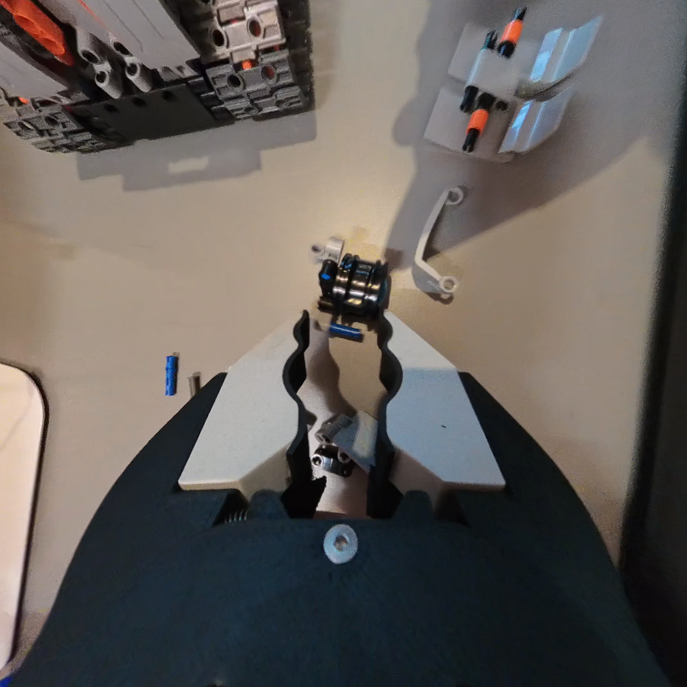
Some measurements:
the spot at pixel (649, 565) distance to camera:
12.5 cm
the spot at pixel (432, 517) range from camera:
5.6 cm
depth to the spot at pixel (587, 373):
13.9 cm
depth to the spot at pixel (39, 413):
19.0 cm
d(the spot at pixel (649, 565), the spot at pixel (432, 517)):
14.9 cm
measured depth of the spot at pixel (464, 235):
14.6 cm
